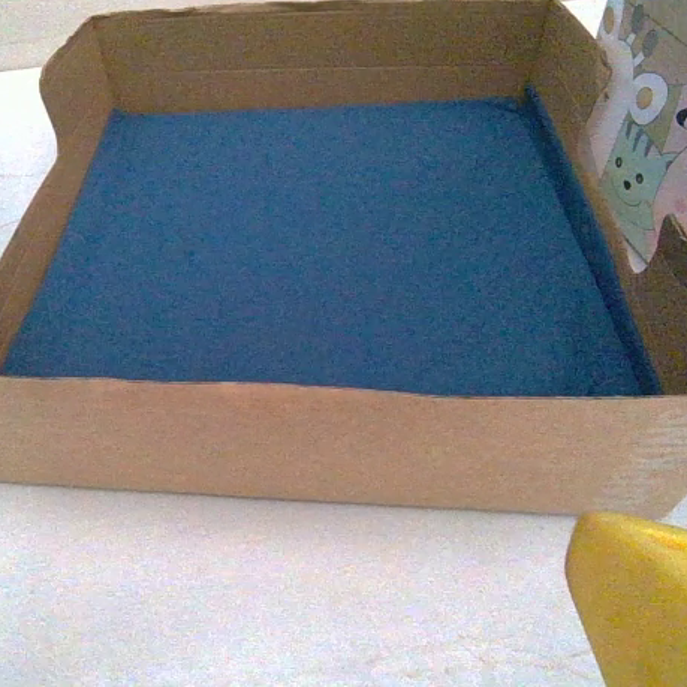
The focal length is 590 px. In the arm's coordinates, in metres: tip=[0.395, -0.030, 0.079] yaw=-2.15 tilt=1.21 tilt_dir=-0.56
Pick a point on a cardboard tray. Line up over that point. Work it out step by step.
Cardboard tray: pixel (274, 440)
Where the gripper would land: (285, 658)
Error right in the picture ≈ 0.000 m
Error up in the picture ≈ 0.035 m
Picture right, in the arm's axes = (cos(yaw), sin(yaw)) = (cos(-2.15), sin(-2.15)) = (-0.547, -0.837)
Picture up, in the arm's axes = (-sin(yaw), cos(yaw)) = (0.837, -0.547)
Move = error right · picture right + error up · picture up = 0.000 · (-0.547, -0.837) + 0.035 · (0.837, -0.547) = (0.029, -0.019) m
Target = tip + move = (0.395, -0.030) + (0.029, -0.019) = (0.424, -0.049) m
Length of the move = √(0.029² + (-0.019)²) = 0.035 m
Lined up before the move (within 0.02 m)? 0.035 ≥ 0.02, so no
